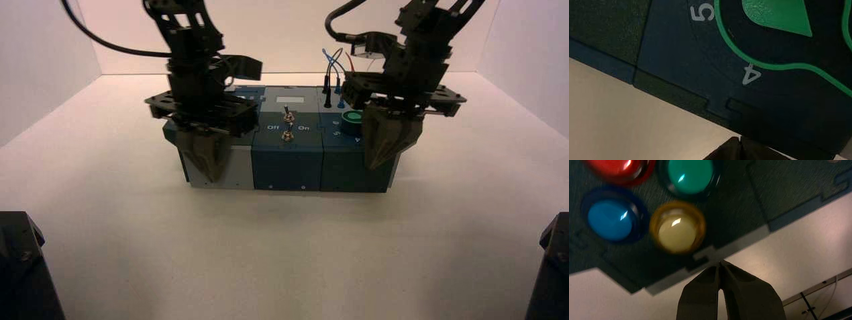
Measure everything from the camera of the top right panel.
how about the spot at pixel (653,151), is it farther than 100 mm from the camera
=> Yes
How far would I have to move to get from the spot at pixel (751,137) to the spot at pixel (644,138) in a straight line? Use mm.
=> Approximately 158 mm
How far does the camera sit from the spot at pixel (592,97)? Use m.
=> Approximately 0.26 m
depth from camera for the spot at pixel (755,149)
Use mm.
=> Approximately 114 mm
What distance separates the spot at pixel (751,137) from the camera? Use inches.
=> Approximately 5 in
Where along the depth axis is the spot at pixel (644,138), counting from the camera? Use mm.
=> Approximately 261 mm
